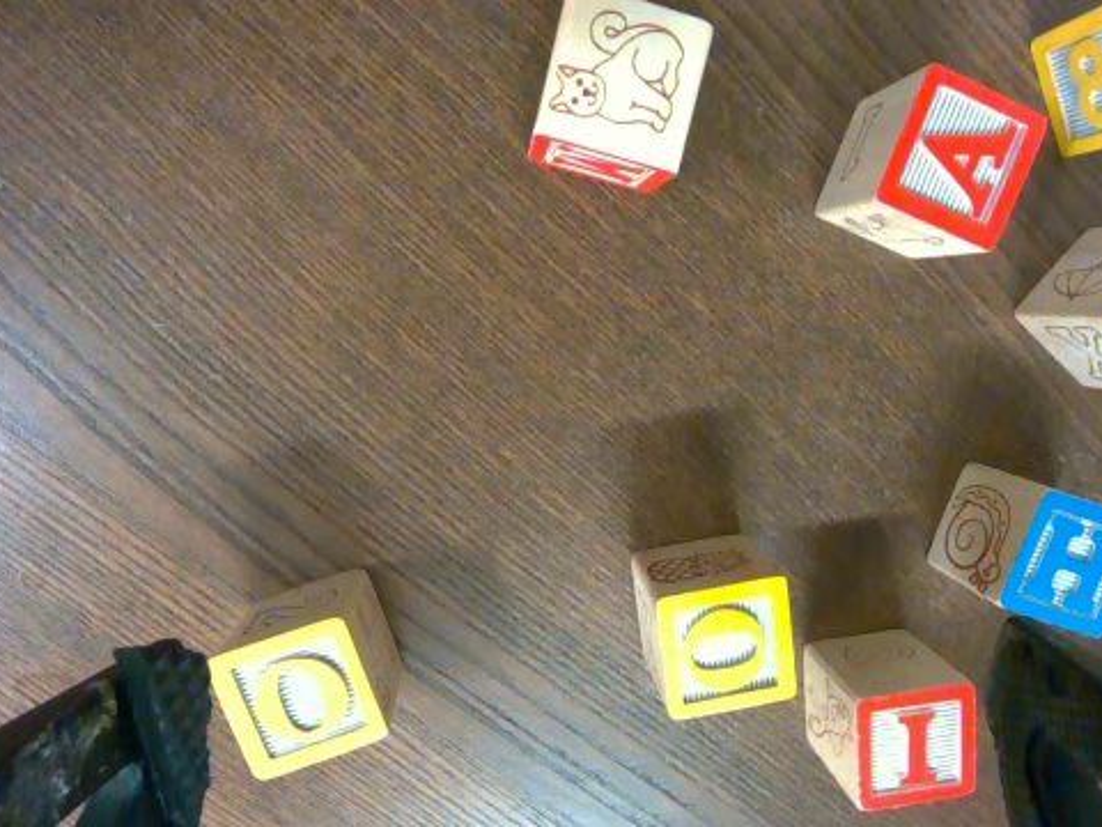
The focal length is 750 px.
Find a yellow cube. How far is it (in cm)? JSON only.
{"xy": [715, 609], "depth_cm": 16.6}
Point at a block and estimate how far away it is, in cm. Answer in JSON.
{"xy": [306, 667], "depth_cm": 15.8}
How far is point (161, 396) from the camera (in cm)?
17.9
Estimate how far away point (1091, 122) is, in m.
0.181
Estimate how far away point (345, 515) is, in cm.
18.7
